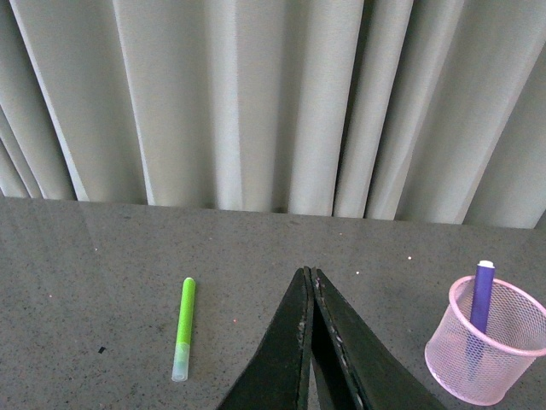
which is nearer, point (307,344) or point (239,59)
Point (307,344)
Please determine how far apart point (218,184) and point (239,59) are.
218 millimetres
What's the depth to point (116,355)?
358 millimetres
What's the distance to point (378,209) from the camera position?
605 millimetres
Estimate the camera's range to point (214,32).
461 millimetres
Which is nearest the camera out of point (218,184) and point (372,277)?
Point (372,277)
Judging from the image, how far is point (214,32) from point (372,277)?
405 millimetres
